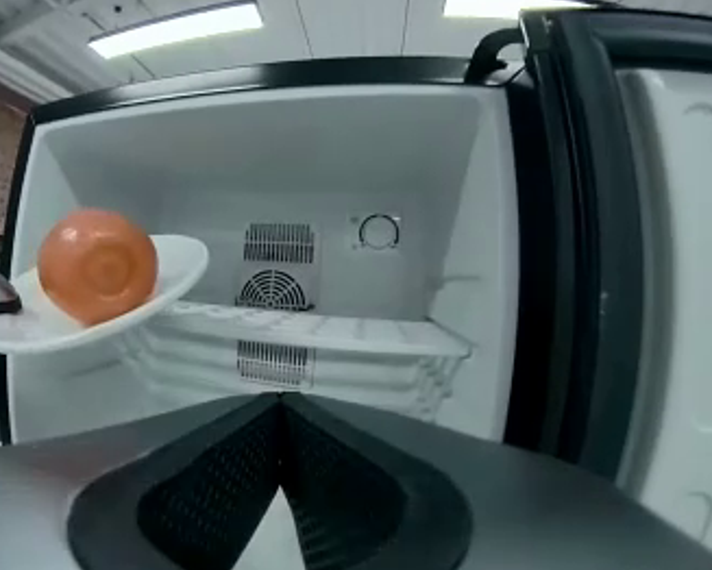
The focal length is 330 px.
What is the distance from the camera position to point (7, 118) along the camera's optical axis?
1.498 metres

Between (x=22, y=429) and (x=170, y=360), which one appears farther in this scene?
(x=170, y=360)

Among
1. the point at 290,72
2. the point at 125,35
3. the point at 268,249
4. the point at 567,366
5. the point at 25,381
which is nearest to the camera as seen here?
the point at 567,366

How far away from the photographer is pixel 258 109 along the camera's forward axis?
7.28 inches

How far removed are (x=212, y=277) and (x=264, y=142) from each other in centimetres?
21.3

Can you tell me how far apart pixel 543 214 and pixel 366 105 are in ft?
0.385

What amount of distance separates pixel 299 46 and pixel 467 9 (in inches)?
53.41

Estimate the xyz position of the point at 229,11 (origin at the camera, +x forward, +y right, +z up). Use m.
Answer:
(1.282, -0.608, 1.448)

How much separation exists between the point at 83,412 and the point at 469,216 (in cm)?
40.8

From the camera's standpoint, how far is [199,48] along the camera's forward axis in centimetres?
198.7

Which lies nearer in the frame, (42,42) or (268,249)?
(268,249)

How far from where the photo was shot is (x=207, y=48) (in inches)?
78.76

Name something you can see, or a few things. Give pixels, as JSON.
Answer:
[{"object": "plate", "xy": [183, 264]}, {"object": "fridge shelf", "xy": [310, 331]}]

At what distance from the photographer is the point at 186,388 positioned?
1.269 feet

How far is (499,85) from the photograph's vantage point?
6.69 inches

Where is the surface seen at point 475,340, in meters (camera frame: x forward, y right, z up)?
(0.206, 0.074, -0.035)

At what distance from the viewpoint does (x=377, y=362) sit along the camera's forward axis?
0.376 m

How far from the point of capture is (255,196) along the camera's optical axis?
37.0 centimetres
